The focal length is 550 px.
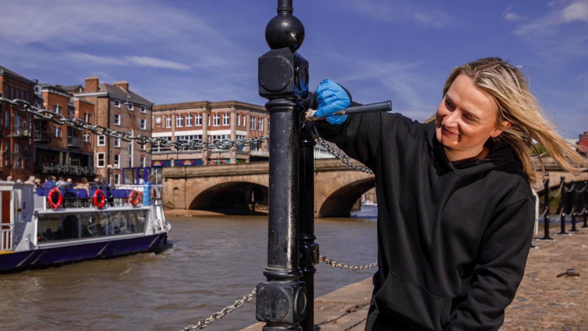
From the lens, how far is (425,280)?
6.44 feet

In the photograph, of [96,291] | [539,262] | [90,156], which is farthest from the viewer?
[90,156]

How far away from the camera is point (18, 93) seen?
37875 millimetres

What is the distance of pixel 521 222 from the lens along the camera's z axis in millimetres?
1916

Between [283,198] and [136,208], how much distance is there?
58.1 feet

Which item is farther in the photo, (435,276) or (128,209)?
(128,209)

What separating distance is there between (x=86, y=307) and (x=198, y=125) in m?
48.6

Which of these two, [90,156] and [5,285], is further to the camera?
[90,156]

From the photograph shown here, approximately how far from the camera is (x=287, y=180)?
215 centimetres

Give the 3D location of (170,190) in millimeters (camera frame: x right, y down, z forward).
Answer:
(-10077, 1995, 45094)

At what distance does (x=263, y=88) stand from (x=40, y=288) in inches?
472

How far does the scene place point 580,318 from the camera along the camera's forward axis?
5180mm

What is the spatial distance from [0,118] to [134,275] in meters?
28.4

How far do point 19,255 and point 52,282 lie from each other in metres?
1.49

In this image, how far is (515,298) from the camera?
253 inches

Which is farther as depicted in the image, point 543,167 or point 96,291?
point 96,291

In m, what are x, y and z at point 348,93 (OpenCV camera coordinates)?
(0.20, -0.27, 2.08)

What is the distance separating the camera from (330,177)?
38.2m

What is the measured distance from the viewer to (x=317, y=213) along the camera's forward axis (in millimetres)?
37875

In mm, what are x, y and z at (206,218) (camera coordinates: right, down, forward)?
(-6116, 3662, 38625)

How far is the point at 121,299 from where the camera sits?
1120cm

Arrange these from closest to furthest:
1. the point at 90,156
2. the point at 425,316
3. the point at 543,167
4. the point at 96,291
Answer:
the point at 425,316 → the point at 543,167 → the point at 96,291 → the point at 90,156

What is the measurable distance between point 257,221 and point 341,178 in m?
6.92
